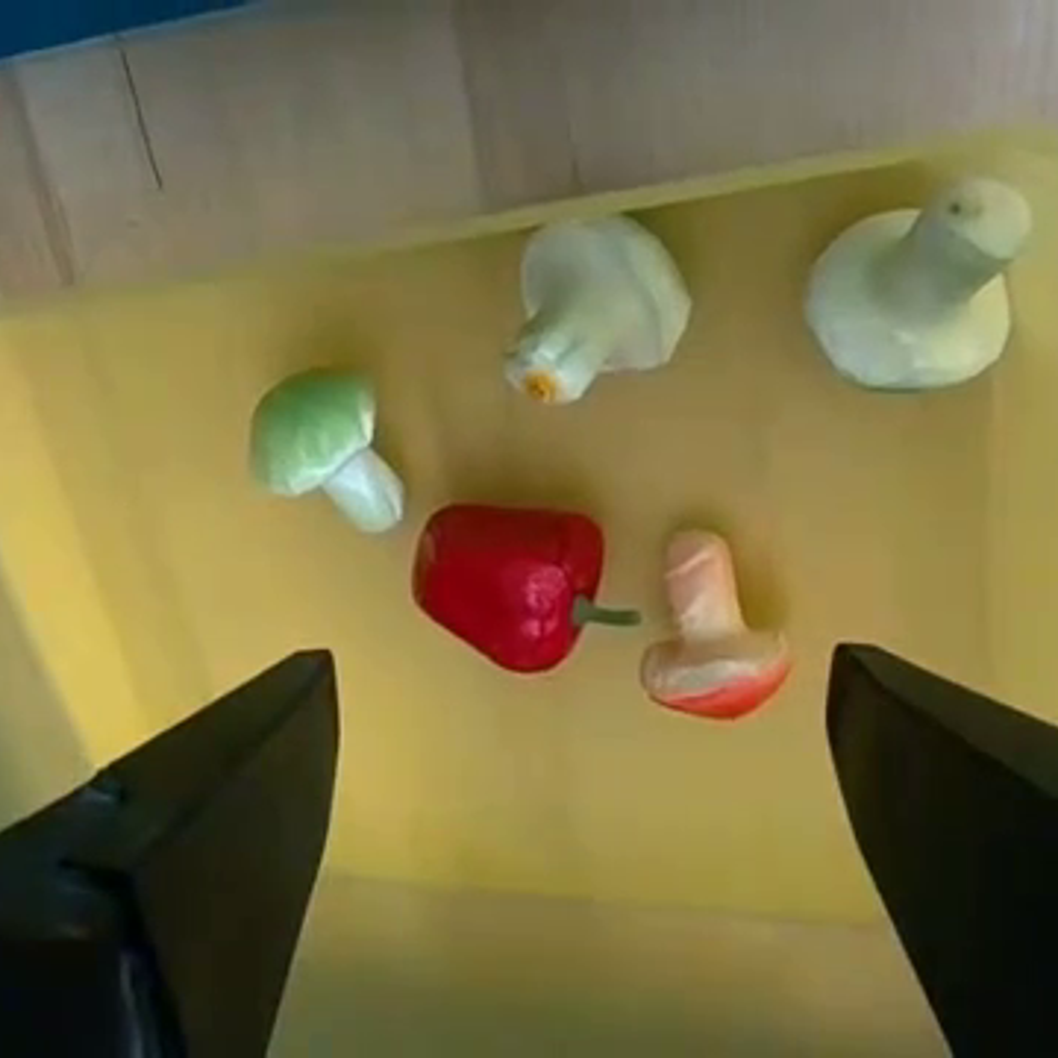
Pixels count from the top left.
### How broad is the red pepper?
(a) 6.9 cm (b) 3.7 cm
(b)

